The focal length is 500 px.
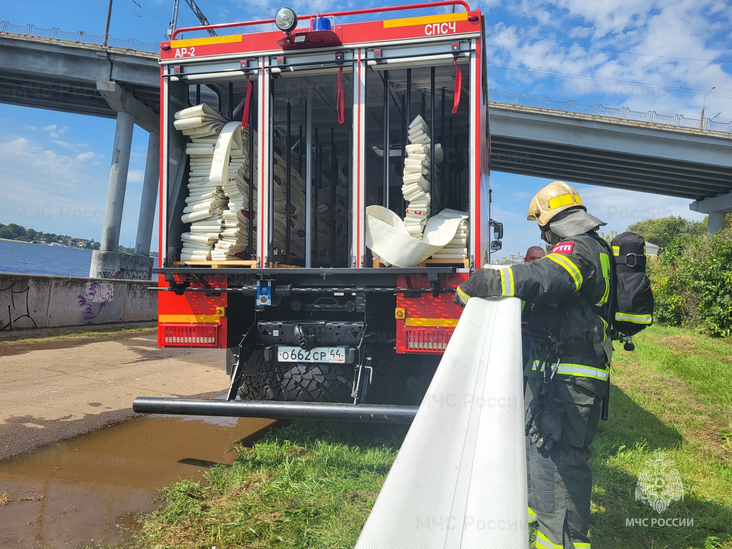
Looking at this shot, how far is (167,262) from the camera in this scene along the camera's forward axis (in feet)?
14.8

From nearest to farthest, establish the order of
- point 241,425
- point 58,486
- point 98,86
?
point 58,486, point 241,425, point 98,86

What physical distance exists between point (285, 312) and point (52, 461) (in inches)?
87.5

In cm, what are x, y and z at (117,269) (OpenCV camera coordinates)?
(-1095, -22, 2203)

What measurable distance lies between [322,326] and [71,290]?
942 centimetres

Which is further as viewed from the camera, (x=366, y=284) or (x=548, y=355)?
(x=366, y=284)

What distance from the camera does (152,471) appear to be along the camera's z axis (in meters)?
3.86

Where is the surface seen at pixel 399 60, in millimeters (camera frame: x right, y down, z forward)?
(271, -1728, 4051)

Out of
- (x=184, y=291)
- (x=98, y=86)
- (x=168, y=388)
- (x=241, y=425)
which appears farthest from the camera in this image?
(x=98, y=86)

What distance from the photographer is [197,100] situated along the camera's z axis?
4.84 m

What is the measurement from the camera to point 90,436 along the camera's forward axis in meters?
4.64

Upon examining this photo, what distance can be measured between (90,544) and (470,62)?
13.5ft

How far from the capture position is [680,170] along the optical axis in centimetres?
2809

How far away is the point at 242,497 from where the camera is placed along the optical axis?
10.8 ft

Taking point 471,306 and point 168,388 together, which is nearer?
point 471,306

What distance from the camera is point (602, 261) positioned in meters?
2.66

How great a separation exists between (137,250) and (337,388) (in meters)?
23.6

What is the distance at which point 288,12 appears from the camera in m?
4.06

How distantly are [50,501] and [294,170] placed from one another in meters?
3.72

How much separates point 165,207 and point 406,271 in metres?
2.28

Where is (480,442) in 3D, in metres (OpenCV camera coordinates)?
(0.40, 0.58, 1.74)

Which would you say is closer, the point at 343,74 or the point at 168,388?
the point at 343,74

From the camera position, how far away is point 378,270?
3943 mm
